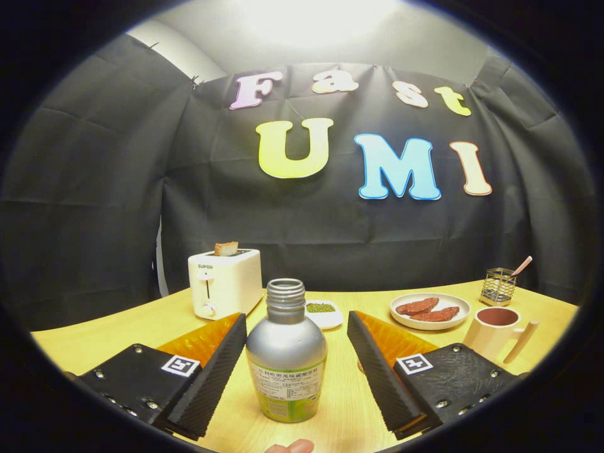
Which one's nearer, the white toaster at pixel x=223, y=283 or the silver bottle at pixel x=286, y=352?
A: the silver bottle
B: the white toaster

A

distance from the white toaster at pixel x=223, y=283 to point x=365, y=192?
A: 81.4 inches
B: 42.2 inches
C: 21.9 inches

C

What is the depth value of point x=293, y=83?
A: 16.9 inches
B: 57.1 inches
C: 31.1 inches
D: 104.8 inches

C

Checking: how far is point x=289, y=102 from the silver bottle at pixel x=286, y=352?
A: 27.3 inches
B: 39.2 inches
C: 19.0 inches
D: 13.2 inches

B

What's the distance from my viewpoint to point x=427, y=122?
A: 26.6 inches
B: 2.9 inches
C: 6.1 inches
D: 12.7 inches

A

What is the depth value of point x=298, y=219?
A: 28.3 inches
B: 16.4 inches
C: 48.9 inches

A

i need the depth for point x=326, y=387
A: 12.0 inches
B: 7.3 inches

B

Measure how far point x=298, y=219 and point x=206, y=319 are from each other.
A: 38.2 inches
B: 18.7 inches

B

